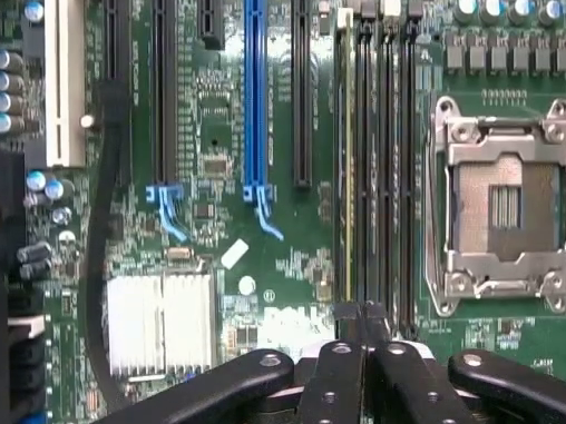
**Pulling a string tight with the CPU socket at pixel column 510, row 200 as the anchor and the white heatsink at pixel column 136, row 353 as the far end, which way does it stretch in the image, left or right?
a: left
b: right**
a

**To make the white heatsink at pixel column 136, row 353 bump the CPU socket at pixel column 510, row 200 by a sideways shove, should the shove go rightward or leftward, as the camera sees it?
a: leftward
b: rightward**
b

